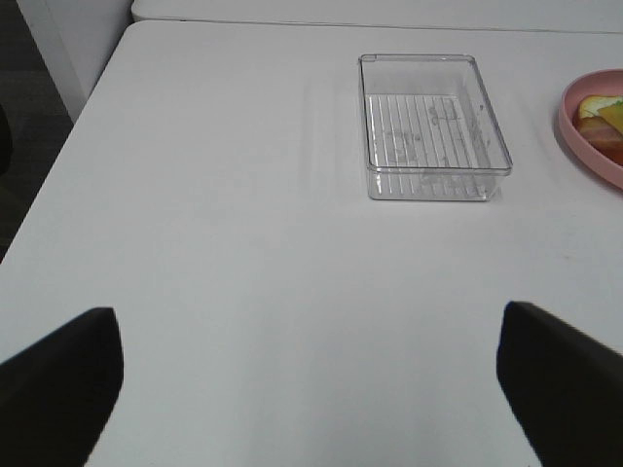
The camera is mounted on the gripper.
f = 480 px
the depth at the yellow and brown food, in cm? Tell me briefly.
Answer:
The estimated depth of the yellow and brown food from the camera is 52.0 cm.
